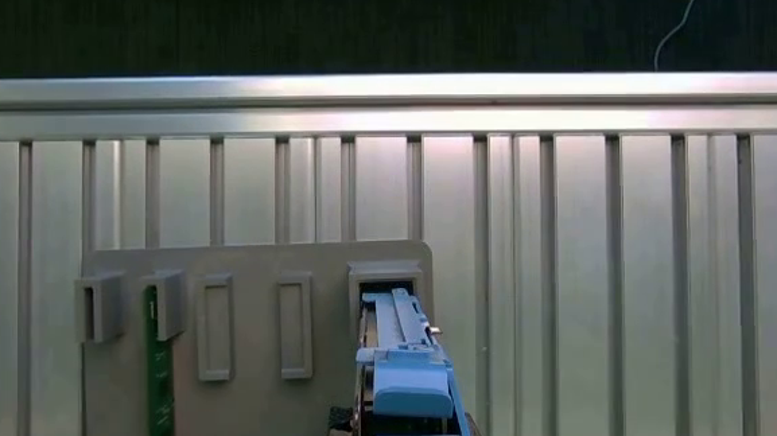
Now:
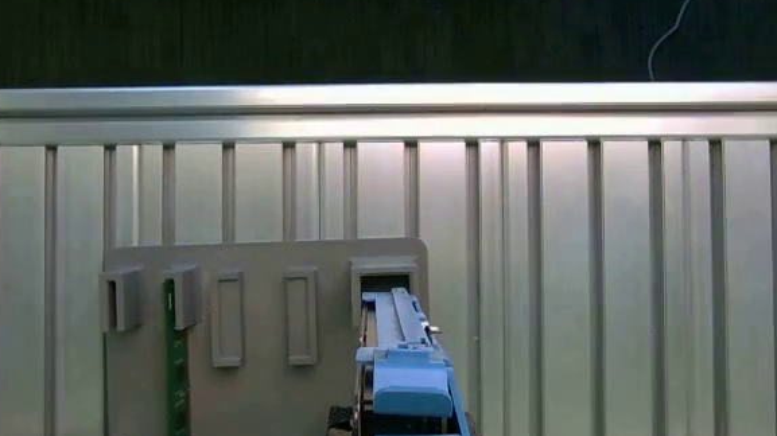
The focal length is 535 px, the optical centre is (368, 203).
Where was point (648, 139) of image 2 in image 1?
[671, 133]
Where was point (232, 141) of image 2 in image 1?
[221, 136]
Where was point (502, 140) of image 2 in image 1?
[513, 135]
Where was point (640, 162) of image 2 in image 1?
[662, 158]
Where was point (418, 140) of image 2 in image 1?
[421, 135]
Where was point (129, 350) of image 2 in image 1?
[110, 362]
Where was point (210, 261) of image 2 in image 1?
[197, 266]
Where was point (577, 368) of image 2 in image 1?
[594, 381]
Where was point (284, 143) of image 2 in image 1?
[277, 138]
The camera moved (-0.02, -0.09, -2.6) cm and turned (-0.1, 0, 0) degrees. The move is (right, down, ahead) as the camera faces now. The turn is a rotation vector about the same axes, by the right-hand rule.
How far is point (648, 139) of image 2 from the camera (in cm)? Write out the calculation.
Match in image 1: (671, 133)
Lens distortion: small
Corrected for the turn = (671, 133) rotated by (0.1, 0, 0) degrees = (671, 132)
Shift in x = 671 - 648 = 23 px
Pixels from centre = 671 - 368 = 303 px
Depth = (focal length × move right - pixels from centre × move ahead) / shift = (535 × (-0.02) - 303 × (-2.6)) / 23 = (-10.7 - (-787.8)) / 23 = 777.1 / 23 = 33.8 cm
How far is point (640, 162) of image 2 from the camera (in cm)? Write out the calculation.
Match in image 1: (662, 158)
Lens distortion: small
Corrected for the turn = (662, 158) rotated by (0.1, 0, 0) degrees = (662, 157)
Shift in x = 662 - 640 = 22 px
Pixels from centre = 662 - 368 = 294 px
Depth = (focal length × move right - pixels from centre × move ahead) / shift = (535 × (-0.02) - 294 × (-2.6)) / 22 = (-10.7 - (-764.4)) / 22 = 753.7 / 22 = 34.3 cm
